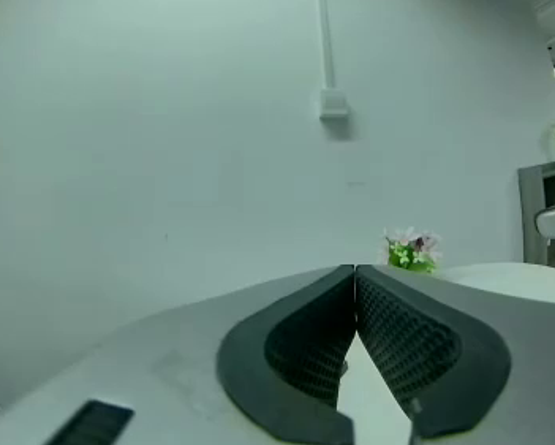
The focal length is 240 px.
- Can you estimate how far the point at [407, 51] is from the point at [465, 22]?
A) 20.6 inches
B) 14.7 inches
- A) 20.6 inches
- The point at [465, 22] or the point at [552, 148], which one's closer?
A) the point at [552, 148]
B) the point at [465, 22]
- B) the point at [465, 22]
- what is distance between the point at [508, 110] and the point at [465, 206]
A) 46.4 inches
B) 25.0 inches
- B) 25.0 inches
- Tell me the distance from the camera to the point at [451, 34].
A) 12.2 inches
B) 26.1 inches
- B) 26.1 inches
